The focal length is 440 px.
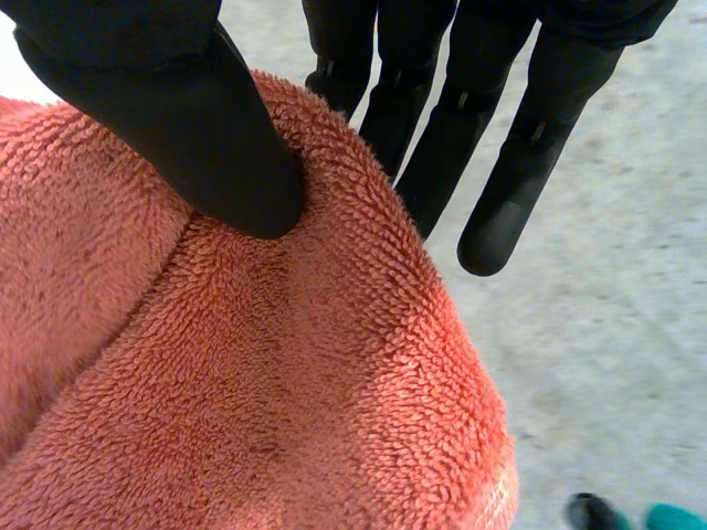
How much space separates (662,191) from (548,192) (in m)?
0.12

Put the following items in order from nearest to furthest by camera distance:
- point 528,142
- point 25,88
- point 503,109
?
point 528,142, point 25,88, point 503,109

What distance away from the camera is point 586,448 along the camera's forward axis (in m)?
0.50

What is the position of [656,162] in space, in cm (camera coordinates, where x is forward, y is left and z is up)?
(48.8, -34.8, 11.2)

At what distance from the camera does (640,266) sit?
0.49 m

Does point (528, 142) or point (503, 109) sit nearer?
point (528, 142)

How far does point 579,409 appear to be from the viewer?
0.51 m

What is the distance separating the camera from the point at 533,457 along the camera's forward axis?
0.52 meters

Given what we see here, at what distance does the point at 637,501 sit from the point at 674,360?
0.17 m

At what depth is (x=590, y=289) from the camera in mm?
508

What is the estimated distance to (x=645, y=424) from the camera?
1.587ft

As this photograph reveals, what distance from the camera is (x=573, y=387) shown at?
0.51 meters

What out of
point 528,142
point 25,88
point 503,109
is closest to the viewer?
point 528,142

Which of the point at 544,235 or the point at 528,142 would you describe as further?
the point at 544,235

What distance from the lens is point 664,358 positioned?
0.48 metres

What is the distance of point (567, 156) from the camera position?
52.1cm

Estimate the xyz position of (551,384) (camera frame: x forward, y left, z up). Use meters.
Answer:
(0.519, -0.243, -0.148)

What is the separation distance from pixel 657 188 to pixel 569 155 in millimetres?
101

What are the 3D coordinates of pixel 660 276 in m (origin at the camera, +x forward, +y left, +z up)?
(0.483, -0.348, -0.017)

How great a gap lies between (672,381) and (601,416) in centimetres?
8.4

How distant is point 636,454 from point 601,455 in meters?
0.04

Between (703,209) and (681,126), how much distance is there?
0.10 meters

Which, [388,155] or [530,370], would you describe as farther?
[530,370]
